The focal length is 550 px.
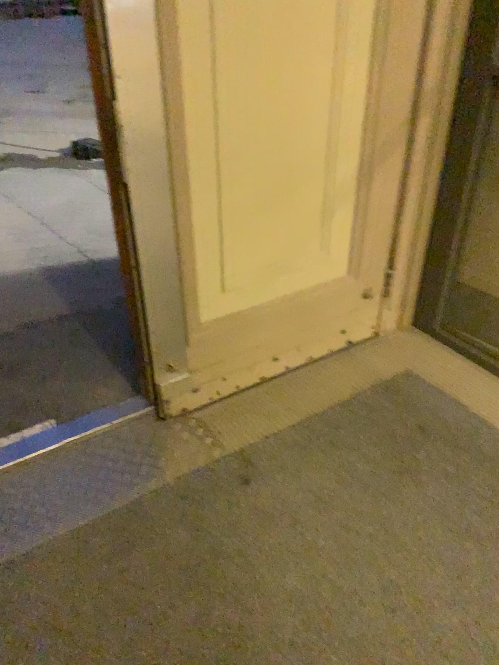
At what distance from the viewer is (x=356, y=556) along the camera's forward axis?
161 cm

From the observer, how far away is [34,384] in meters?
2.21

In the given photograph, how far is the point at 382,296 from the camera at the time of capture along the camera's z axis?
2502mm

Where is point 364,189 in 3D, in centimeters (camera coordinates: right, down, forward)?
(45, -53, 213)

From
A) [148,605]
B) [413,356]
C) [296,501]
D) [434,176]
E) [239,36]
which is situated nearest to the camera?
[148,605]

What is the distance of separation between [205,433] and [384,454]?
0.65 metres

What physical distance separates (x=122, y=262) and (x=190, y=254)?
0.22 m

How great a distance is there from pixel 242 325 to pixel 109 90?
96 cm

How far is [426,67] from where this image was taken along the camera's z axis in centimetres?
202

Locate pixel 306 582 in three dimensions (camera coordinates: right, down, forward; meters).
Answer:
(0.16, 0.72, 1.54)

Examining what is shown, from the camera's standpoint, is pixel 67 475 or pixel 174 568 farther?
pixel 67 475

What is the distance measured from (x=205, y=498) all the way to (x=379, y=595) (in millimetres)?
596

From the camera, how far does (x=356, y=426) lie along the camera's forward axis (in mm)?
2064

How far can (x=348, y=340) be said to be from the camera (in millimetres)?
2500

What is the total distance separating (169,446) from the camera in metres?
1.97

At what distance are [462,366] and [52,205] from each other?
3190mm

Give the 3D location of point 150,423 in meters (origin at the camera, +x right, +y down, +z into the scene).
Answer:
(-0.36, 0.37, 2.05)

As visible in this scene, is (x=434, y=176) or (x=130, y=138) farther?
(x=434, y=176)

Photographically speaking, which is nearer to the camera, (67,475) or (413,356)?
(67,475)

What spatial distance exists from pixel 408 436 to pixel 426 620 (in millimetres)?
688

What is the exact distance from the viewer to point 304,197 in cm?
199

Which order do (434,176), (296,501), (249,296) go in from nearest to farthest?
(296,501) < (249,296) < (434,176)

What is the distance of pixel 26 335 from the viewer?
8.40 ft
